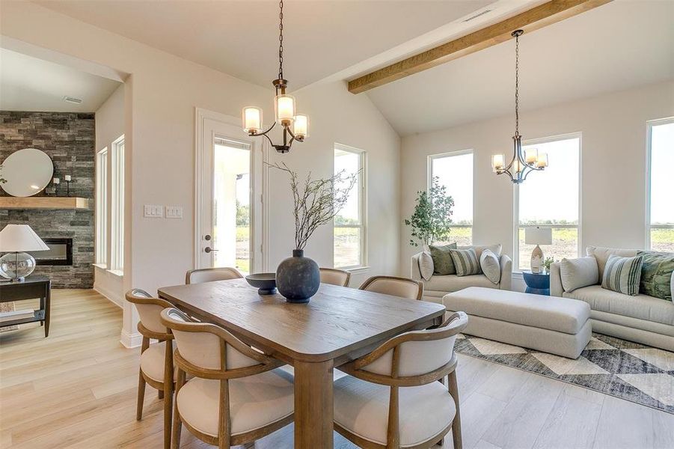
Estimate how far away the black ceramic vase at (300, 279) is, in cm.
183.6
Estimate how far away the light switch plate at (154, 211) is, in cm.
323.7
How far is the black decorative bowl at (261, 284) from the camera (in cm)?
210.4
